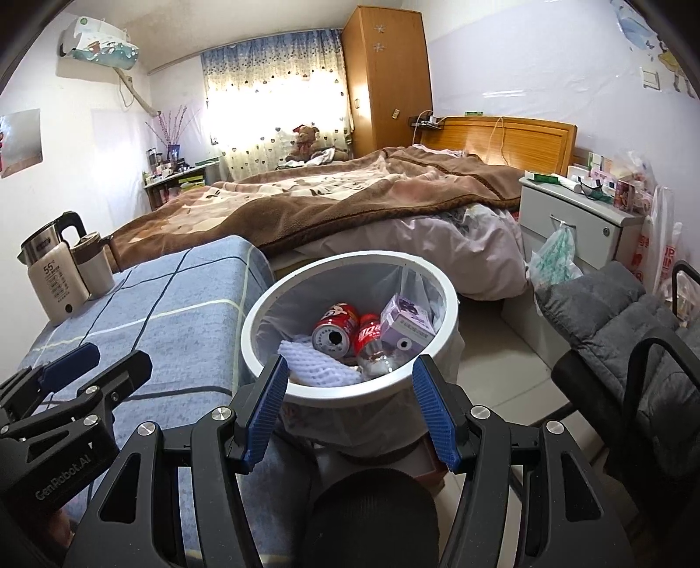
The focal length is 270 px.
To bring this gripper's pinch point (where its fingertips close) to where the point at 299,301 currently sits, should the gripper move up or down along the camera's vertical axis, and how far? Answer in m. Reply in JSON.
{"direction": "up", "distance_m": 0.026}

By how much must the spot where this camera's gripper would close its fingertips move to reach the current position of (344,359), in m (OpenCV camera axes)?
(-0.005, 0.043, 0.190)

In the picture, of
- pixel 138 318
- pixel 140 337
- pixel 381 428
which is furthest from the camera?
pixel 138 318

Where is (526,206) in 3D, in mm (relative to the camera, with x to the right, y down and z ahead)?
(574, -283, 695)

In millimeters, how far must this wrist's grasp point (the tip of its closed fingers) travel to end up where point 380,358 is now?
157

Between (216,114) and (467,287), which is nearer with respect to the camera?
(467,287)

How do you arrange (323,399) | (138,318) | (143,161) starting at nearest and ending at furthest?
(323,399) → (138,318) → (143,161)

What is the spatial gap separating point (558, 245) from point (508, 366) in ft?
1.445

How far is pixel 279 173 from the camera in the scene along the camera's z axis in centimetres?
175.9

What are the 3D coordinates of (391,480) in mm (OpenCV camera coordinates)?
(45, 192, 227)

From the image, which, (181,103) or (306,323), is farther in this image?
(181,103)

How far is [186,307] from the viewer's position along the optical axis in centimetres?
33.3

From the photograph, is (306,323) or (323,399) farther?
(306,323)

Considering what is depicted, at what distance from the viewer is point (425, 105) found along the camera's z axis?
1.778 metres

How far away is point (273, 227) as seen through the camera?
70.6 centimetres

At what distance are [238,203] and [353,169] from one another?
0.973 meters

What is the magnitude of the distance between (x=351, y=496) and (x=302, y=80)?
3.065m

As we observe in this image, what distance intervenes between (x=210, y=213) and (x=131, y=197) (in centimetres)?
155.2

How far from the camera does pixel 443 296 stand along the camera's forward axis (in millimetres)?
272

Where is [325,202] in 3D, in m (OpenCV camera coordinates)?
(-0.072, -0.294, 0.832)

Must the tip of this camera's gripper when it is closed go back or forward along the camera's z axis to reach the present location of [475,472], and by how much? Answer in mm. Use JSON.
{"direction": "back", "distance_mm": 78}

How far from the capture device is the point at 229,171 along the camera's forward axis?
2384 mm

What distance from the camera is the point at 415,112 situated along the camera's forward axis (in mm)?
1798

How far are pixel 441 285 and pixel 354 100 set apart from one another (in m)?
2.536

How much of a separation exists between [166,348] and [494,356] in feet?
3.069

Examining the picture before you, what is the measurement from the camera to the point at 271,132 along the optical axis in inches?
92.10

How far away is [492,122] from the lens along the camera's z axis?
111.7 centimetres
